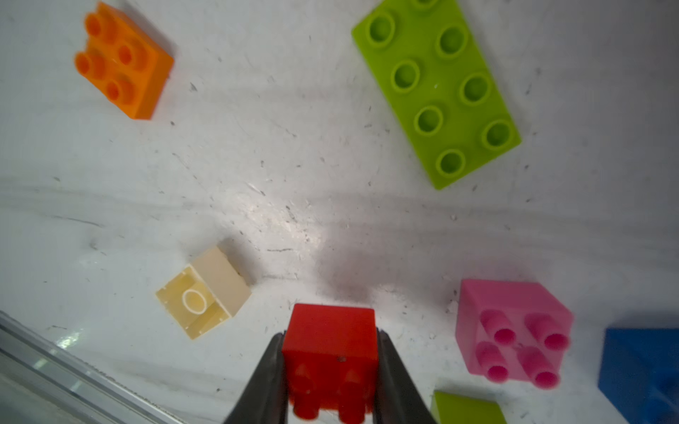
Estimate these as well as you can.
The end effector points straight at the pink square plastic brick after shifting 0.067 metres to the right and 0.011 metres up.
